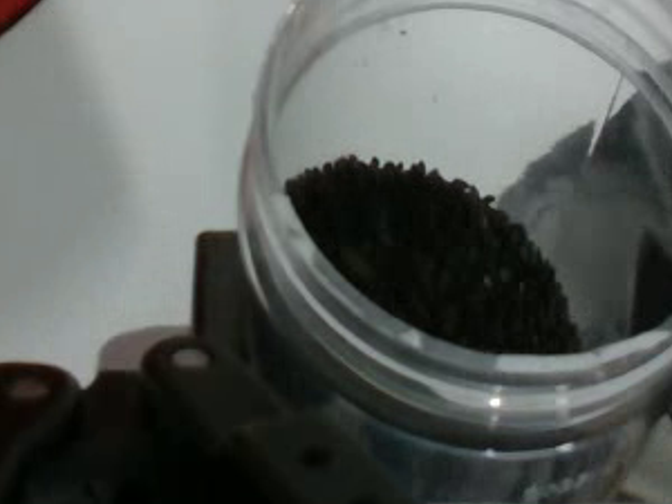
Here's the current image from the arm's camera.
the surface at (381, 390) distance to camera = 15.8 cm
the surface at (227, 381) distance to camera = 13.9 cm
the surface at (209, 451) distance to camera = 12.6 cm
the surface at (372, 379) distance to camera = 15.8 cm
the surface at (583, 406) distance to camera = 16.0 cm
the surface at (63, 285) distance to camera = 36.6 cm
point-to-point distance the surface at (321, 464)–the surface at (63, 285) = 25.8 cm
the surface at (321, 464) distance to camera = 11.8 cm
